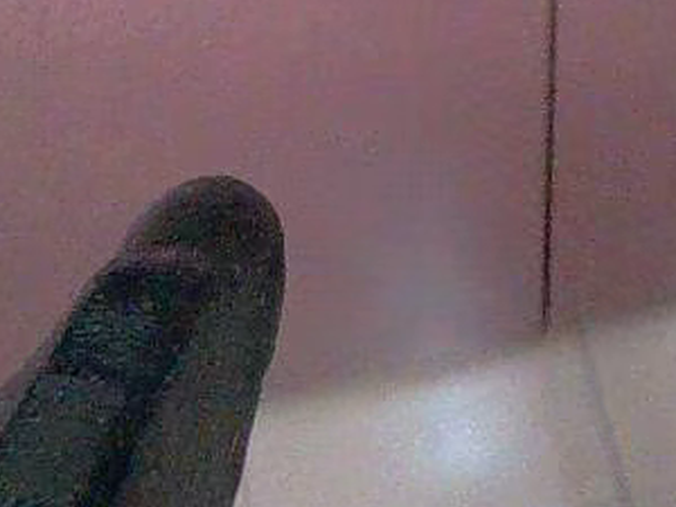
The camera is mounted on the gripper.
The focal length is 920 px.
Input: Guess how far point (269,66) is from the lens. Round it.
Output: 36cm
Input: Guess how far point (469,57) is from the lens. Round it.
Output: 37cm
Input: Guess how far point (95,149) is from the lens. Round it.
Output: 40cm
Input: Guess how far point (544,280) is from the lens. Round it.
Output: 63cm
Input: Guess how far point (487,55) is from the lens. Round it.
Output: 37cm
